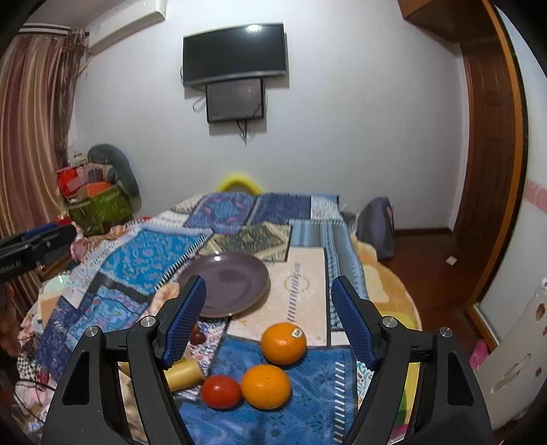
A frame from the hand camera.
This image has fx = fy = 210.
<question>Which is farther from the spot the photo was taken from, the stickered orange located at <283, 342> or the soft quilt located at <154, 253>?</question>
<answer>The soft quilt.</answer>
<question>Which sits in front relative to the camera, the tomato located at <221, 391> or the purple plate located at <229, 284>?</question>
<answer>The tomato.</answer>
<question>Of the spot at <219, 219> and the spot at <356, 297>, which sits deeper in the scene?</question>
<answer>The spot at <219, 219>.</answer>
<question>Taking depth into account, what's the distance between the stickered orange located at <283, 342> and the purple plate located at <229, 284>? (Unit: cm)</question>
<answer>19.3 centimetres.</answer>
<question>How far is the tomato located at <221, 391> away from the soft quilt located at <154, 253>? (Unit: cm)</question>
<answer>42.4 centimetres.</answer>
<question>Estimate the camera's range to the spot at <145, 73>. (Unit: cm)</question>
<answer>112.5 centimetres.</answer>
